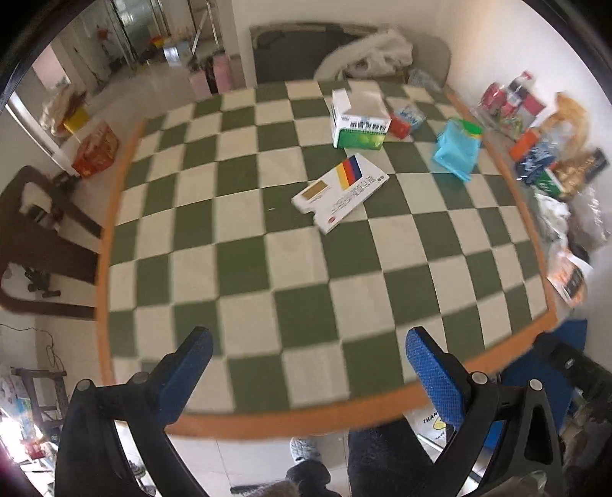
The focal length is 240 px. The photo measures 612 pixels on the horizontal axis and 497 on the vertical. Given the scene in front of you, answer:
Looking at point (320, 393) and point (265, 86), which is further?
point (265, 86)

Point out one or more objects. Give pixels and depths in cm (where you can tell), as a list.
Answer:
- light blue bag [457,149]: 34.8 cm
- small red-and-blue box [407,121]: 37.4 cm
- green-and-white checkered table [245,291]: 29.8 cm
- green-and-white carton [358,121]: 32.2 cm
- dark wooden chair [42,237]

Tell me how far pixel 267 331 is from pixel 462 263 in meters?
0.309

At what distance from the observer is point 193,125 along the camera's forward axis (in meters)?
0.406

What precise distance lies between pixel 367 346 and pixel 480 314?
0.198 meters

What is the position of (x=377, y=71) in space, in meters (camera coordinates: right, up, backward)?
(0.292, 0.794, -0.713)

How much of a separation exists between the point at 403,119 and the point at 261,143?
283mm

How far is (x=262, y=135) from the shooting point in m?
0.388

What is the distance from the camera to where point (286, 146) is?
37.8 centimetres

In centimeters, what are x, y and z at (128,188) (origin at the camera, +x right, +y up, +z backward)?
(-36.4, 14.7, -35.5)

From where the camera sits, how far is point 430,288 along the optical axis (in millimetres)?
302

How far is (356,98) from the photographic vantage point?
321 millimetres

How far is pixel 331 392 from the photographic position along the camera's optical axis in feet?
0.848

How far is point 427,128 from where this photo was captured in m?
0.413

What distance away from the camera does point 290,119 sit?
1.326ft

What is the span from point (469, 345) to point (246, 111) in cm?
59.8

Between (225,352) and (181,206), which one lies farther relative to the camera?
(181,206)

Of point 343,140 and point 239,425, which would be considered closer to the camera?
point 239,425
